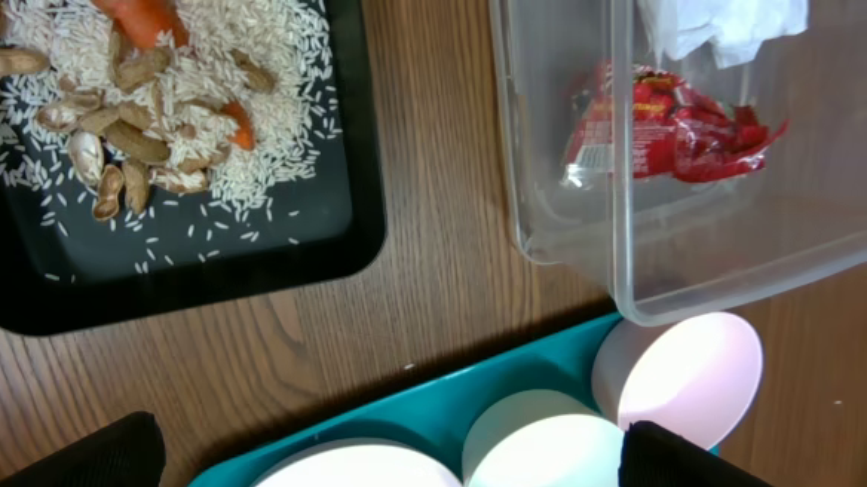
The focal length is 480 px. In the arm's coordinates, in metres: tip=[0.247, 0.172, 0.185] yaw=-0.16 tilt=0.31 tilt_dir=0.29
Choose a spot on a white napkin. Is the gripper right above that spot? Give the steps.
White napkin: pixel (734, 24)
Going straight down, the gripper lands at: (297, 224)
Error right in the image ≈ 0.231 m
Error up in the image ≈ 0.106 m
Image right, in the arm's axes = (cos(yaw), sin(yaw)) = (cos(-0.16), sin(-0.16)) = (0.987, -0.159)
Image up, in the arm's axes = (-sin(yaw), cos(yaw)) = (0.159, 0.987)
Move = error right * image right + error up * image up = 0.231 * (0.987, -0.159) + 0.106 * (0.159, 0.987) = (0.245, 0.068) m
Target = tip + move = (0.247, 0.172) + (0.245, 0.068) = (0.492, 0.240) m
Length of the move = sqrt(0.245^2 + 0.068^2) = 0.254 m
Lined up (within 0.02 m)? 0.254 >= 0.02, so no
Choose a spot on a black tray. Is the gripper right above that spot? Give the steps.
Black tray: pixel (3, 250)
Going straight down, the gripper lands at: (297, 224)
Error right in the image ≈ -0.138 m
Error up in the image ≈ -0.002 m
Image right, in the arm's axes = (cos(yaw), sin(yaw)) = (cos(-0.16), sin(-0.16)) = (0.987, -0.159)
Image up, in the arm's axes = (-sin(yaw), cos(yaw)) = (0.159, 0.987)
Move = error right * image right + error up * image up = -0.138 * (0.987, -0.159) + (-0.002) * (0.159, 0.987) = (-0.137, 0.020) m
Target = tip + move = (0.247, 0.172) + (-0.137, 0.020) = (0.110, 0.192) m
Length of the move = sqrt((-0.137)^2 + 0.020^2) = 0.138 m
Lined up (within 0.02 m)? 0.138 >= 0.02, so no
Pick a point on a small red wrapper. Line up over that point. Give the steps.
Small red wrapper: pixel (704, 140)
Going straight down, the gripper lands at: (297, 224)
Error right in the image ≈ 0.250 m
Error up in the image ≈ 0.045 m
Image right, in the arm's axes = (cos(yaw), sin(yaw)) = (cos(-0.16), sin(-0.16)) = (0.987, -0.159)
Image up, in the arm's axes = (-sin(yaw), cos(yaw)) = (0.159, 0.987)
Move = error right * image right + error up * image up = 0.250 * (0.987, -0.159) + 0.045 * (0.159, 0.987) = (0.254, 0.005) m
Target = tip + move = (0.247, 0.172) + (0.254, 0.005) = (0.501, 0.177) m
Length of the move = sqrt(0.254^2 + 0.005^2) = 0.254 m
Lined up before moving (within 0.02 m)? 0.254 >= 0.02, so no
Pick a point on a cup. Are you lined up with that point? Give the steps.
Cup: pixel (677, 371)
Going straight down, the gripper lands at: (297, 224)
Error right in the image ≈ 0.285 m
Error up in the image ≈ -0.131 m
Image right, in the arm's axes = (cos(yaw), sin(yaw)) = (cos(-0.16), sin(-0.16)) = (0.987, -0.159)
Image up, in the arm's axes = (-sin(yaw), cos(yaw)) = (0.159, 0.987)
Move = error right * image right + error up * image up = 0.285 * (0.987, -0.159) + (-0.131) * (0.159, 0.987) = (0.260, -0.175) m
Target = tip + move = (0.247, 0.172) + (0.260, -0.175) = (0.507, -0.003) m
Length of the move = sqrt(0.260^2 + (-0.175)^2) = 0.313 m
Lined up (within 0.02 m)? 0.313 >= 0.02, so no
